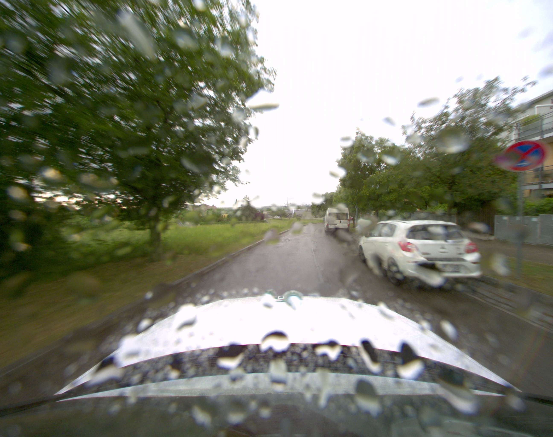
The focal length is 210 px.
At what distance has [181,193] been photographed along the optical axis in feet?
20.9

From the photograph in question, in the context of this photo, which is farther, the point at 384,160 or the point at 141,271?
the point at 384,160

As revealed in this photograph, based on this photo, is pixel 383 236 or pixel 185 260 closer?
pixel 383 236

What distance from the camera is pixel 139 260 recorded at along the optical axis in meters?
6.65

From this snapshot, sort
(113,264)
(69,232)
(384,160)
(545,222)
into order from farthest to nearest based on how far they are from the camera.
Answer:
1. (545,222)
2. (69,232)
3. (384,160)
4. (113,264)

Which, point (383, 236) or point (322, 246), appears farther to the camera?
point (322, 246)

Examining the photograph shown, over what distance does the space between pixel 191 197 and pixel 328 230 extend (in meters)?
13.7

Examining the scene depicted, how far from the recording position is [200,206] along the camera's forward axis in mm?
7029

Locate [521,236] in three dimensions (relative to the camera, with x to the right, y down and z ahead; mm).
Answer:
(11085, 879, 9527)

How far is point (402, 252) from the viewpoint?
4.46 m

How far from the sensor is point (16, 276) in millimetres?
4877

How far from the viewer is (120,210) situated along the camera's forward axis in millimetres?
7683

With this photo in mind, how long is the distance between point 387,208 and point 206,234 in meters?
11.4

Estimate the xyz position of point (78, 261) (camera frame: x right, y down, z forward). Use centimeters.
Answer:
(-581, 125, 595)

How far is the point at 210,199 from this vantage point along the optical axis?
989 cm

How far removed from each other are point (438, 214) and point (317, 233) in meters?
9.89

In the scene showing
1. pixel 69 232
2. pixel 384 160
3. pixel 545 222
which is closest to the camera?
pixel 384 160

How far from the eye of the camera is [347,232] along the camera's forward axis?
19050mm

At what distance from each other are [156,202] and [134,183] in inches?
34.0

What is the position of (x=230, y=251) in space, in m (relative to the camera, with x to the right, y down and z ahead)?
(-2.20, 1.47, 9.03)

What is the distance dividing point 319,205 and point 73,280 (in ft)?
202

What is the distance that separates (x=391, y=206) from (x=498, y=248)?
4.85 metres

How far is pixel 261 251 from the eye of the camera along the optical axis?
9801mm
